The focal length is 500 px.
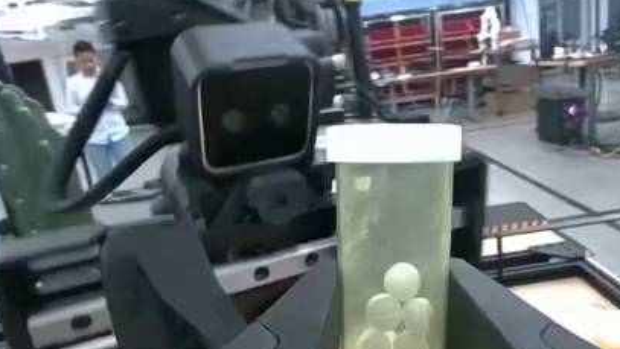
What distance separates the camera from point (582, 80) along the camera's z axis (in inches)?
192.61

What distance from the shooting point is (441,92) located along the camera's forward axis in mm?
5267

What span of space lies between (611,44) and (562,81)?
567mm

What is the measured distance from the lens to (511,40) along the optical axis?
202.29 inches

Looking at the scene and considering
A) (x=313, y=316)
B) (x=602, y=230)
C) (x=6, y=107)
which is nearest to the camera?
(x=313, y=316)

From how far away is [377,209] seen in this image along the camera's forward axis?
99mm

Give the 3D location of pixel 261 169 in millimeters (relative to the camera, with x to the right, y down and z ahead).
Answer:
(-18, -2, 193)

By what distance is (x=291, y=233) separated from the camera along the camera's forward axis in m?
0.19

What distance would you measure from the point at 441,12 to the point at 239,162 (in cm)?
537.4

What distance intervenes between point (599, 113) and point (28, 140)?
5.40 metres

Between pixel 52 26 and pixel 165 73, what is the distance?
16.585 feet

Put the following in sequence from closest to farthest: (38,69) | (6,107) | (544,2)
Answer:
(6,107) → (38,69) → (544,2)

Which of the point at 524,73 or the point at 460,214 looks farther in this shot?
the point at 524,73

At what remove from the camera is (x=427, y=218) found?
9.7 centimetres

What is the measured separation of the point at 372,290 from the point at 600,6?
5732 millimetres

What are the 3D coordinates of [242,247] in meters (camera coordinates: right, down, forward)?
(-0.025, 0.028, 0.188)

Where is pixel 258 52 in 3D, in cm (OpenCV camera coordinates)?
(-1.8, -4.2, 17.6)

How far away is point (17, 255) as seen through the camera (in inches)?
6.03

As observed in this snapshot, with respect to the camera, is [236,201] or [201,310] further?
[236,201]

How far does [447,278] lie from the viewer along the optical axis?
9.5cm

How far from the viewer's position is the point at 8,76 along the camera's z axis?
1.952 feet

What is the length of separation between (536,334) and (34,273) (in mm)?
147

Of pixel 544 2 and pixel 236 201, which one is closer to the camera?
pixel 236 201
